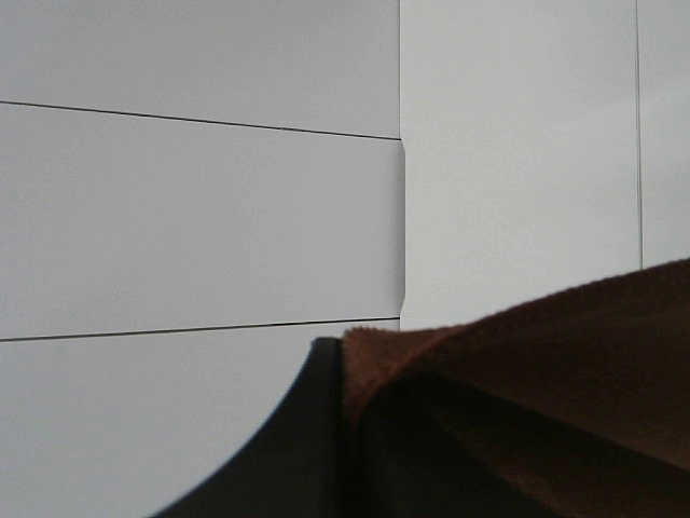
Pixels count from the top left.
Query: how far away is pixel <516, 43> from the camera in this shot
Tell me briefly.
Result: Around 0.847m.
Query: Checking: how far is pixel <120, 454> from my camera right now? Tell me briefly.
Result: 0.793m.
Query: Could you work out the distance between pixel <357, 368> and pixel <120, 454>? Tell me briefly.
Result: About 0.824m.
